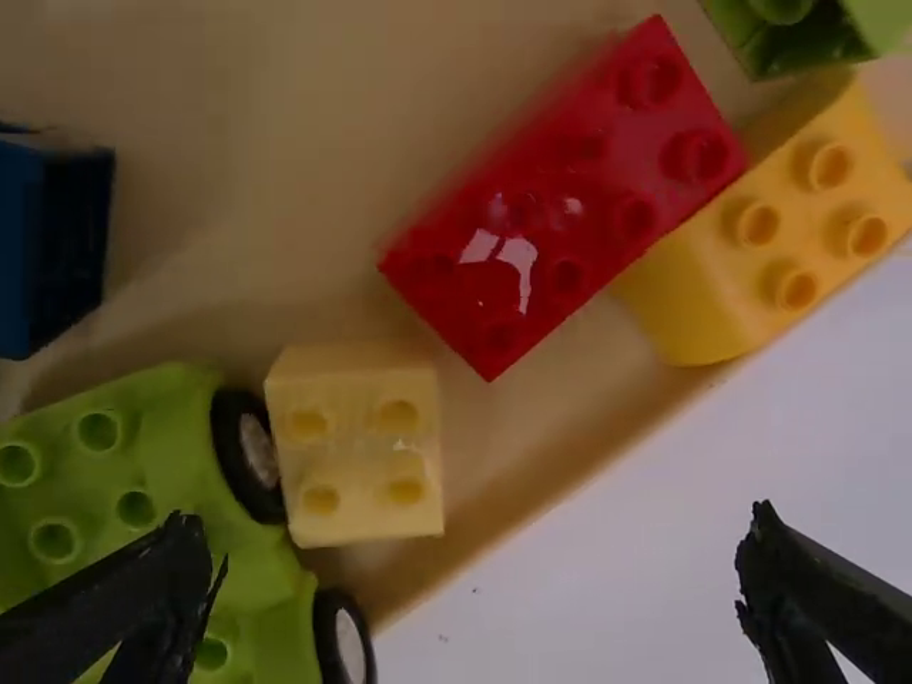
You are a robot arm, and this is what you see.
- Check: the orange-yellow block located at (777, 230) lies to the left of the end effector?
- Nope
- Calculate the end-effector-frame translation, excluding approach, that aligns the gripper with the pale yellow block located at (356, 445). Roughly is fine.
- Left by 2cm and up by 1cm
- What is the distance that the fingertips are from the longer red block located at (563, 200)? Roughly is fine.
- Approximately 6cm
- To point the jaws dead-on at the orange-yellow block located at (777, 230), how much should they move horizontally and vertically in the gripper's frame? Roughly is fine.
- Right by 6cm and up by 5cm
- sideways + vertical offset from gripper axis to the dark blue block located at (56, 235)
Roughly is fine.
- Left by 7cm and up by 5cm
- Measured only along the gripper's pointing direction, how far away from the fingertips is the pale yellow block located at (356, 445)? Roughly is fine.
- Approximately 2cm
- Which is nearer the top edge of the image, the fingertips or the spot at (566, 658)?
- The fingertips
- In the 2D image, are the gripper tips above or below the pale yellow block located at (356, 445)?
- Below
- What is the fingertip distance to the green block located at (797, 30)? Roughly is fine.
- Approximately 11cm
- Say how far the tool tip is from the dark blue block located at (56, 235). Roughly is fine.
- Approximately 9cm
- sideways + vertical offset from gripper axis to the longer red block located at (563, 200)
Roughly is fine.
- Right by 2cm and up by 5cm
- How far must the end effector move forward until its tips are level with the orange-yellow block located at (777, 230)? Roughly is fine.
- Approximately 3cm
